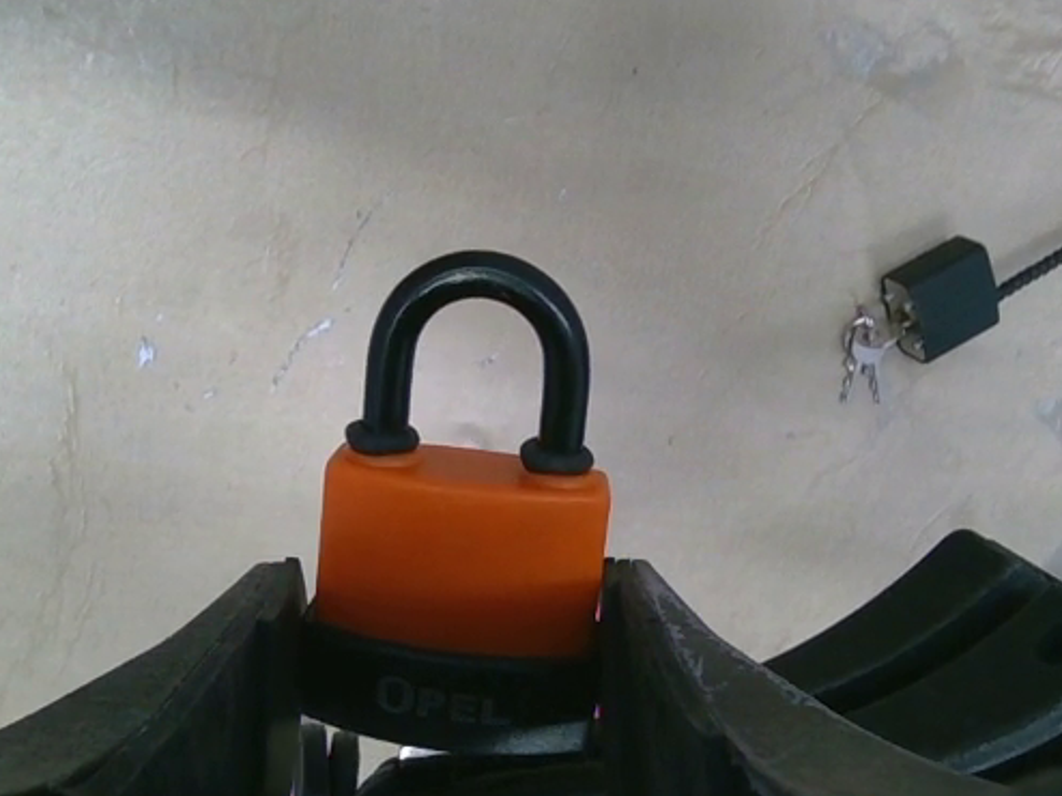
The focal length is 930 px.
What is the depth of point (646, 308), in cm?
31.1
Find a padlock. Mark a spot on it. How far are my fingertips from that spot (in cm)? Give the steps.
Where the fingertips would meet: pixel (461, 581), depth ≈ 14.8 cm
Padlock: pixel (448, 635), depth ≈ 13.2 cm
Forward = object depth - fingertip depth = 13.2 - 14.8 = -1.6 cm
Right of the fingertips ≈ -0.1 cm
Down from the fingertips ≈ 0.5 cm
Straight-line distance = sqrt(forward^2 + right^2 + down^2) = sqrt((-1.6)^2 + (-0.1)^2 + 0.5^2) = 1.7 cm
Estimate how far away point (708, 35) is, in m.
0.282
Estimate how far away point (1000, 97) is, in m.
0.307
